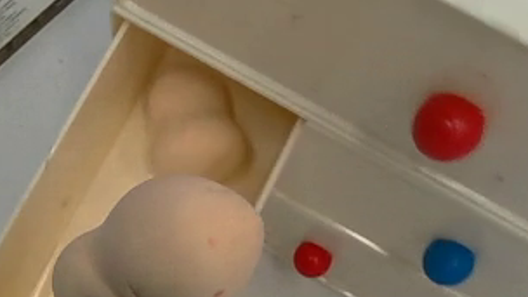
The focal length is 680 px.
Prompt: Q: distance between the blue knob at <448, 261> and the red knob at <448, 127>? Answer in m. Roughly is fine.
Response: 0.09 m

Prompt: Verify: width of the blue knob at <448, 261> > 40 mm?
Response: no

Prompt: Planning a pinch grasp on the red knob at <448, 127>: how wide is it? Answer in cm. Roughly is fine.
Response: 2 cm

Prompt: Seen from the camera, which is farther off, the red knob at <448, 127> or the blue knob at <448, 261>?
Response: the blue knob

